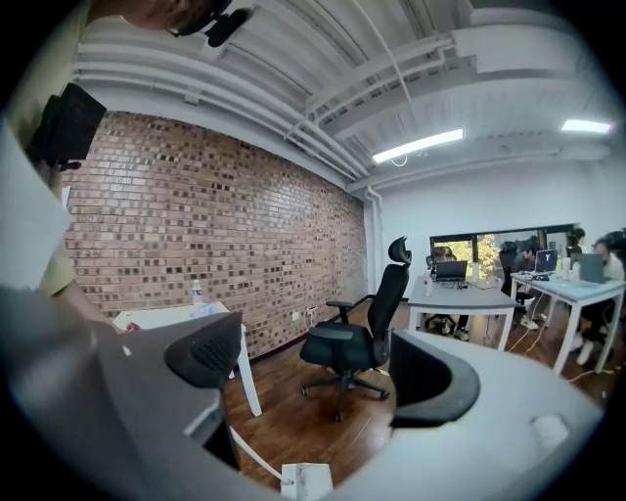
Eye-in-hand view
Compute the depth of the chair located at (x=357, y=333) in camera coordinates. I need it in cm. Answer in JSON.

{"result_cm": 104}

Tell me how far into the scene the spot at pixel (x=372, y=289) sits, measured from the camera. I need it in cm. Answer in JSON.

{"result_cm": 322}

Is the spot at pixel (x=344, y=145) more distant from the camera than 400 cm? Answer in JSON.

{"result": false}

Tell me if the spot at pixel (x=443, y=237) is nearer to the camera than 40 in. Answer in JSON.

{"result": false}

